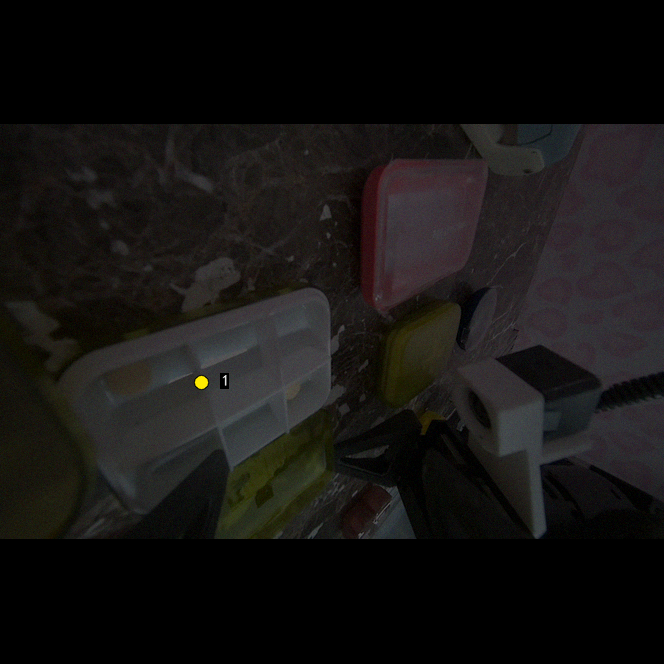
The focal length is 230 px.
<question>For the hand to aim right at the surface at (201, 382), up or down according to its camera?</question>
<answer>up</answer>
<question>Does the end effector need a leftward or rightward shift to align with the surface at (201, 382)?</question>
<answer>left</answer>
